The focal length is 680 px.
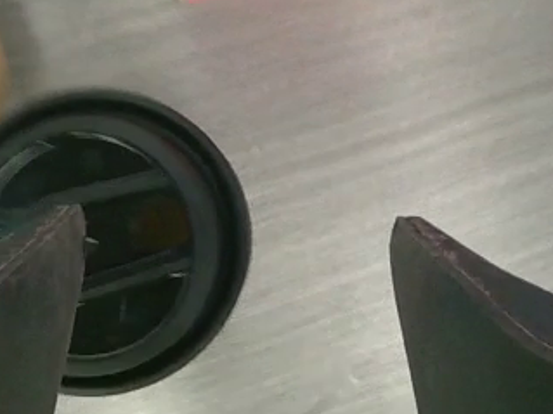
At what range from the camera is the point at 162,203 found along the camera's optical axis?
0.185 metres

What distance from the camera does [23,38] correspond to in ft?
0.957

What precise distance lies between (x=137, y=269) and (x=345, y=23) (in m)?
0.178

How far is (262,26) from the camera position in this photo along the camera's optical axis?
307 mm

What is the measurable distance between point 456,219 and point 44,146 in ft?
0.677

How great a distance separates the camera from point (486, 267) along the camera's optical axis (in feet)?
0.369

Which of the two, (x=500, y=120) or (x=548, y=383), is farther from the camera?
(x=500, y=120)

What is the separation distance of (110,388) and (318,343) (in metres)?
0.144

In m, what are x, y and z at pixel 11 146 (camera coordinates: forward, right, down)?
(0.180, -0.072, -0.016)

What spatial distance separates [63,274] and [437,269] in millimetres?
72

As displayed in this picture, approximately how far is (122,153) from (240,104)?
130 millimetres

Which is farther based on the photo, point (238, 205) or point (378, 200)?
point (378, 200)

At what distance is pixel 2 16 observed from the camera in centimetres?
29.0

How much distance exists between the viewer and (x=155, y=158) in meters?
0.182

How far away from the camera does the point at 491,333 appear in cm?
9.4

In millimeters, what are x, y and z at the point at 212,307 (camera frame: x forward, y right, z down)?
(189, -18, 27)

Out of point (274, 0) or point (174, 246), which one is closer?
point (174, 246)

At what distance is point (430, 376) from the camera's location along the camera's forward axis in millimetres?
125

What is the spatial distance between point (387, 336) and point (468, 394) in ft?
0.720

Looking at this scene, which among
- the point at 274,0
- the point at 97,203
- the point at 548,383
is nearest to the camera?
the point at 548,383

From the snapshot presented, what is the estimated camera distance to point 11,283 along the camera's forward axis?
106 mm

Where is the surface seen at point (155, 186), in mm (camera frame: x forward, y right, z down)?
(184, -33, -6)

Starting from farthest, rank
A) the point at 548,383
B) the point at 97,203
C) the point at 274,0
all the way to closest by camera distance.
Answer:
the point at 274,0
the point at 97,203
the point at 548,383
